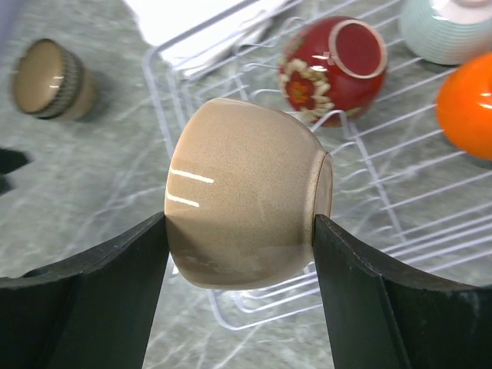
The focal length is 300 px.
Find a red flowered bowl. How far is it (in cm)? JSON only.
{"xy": [334, 69], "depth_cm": 27.7}
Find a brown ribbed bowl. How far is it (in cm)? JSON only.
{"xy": [50, 77], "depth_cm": 41.6}
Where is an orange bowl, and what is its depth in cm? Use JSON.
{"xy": [469, 104], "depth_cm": 28.9}
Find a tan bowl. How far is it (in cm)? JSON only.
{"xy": [250, 193], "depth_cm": 13.3}
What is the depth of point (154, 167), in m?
0.45
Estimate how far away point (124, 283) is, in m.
0.10
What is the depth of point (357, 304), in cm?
8.4
